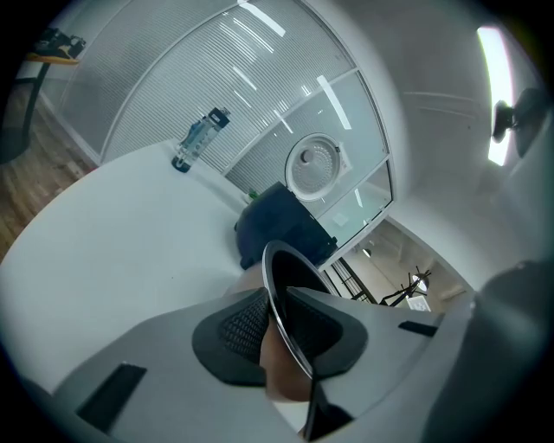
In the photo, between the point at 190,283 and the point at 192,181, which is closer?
the point at 190,283

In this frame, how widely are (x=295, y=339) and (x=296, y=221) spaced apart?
215mm

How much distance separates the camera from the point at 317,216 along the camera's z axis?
1.562m

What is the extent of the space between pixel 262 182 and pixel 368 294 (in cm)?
218.9

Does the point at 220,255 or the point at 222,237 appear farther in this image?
the point at 222,237

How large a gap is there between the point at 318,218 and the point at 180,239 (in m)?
1.509

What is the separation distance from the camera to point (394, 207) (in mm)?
1882

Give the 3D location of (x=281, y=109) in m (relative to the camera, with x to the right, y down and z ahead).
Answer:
(0.052, -0.910, 0.846)

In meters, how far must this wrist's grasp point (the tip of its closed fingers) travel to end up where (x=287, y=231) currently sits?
0.173

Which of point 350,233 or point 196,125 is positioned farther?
point 350,233

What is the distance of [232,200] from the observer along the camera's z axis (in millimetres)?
596

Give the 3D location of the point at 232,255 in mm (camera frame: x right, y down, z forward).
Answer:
(-109, 82, 319)

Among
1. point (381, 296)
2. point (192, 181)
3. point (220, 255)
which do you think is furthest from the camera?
point (381, 296)

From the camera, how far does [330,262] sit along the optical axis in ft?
7.038

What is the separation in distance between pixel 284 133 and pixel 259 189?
0.533 metres

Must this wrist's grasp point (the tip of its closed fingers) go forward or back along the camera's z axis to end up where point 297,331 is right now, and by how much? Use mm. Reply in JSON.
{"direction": "back", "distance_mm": 27}

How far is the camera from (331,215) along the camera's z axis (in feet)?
7.604

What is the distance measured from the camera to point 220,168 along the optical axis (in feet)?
3.248

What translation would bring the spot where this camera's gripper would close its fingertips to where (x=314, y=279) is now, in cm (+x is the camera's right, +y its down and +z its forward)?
(5.2, 3.3, 7.7)

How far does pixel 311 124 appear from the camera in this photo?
961 millimetres

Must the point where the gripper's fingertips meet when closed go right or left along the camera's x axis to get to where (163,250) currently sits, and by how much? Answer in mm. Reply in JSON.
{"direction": "left", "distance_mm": 192}

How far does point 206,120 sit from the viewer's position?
0.323 metres

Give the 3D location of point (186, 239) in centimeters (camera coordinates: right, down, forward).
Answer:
(-17.9, 3.1, 23.4)

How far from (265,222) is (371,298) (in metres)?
2.283

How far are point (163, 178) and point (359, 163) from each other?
171.5cm

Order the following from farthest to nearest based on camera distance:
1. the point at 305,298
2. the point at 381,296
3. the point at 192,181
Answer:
the point at 381,296 → the point at 192,181 → the point at 305,298

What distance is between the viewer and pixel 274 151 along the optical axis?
103.5cm
